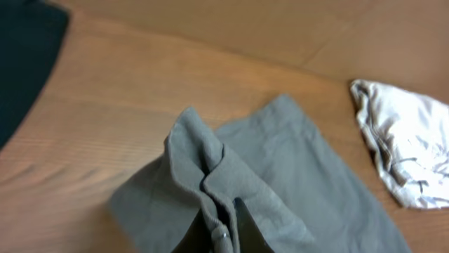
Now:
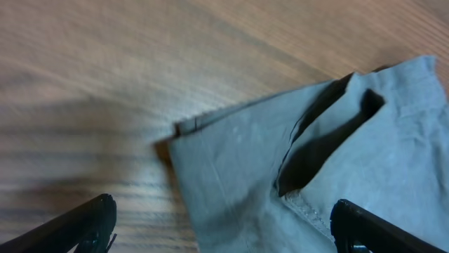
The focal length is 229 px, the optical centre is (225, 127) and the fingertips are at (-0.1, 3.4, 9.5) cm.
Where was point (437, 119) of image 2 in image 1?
[302, 124]
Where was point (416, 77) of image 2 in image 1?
[280, 106]
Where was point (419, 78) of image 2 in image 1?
[282, 106]
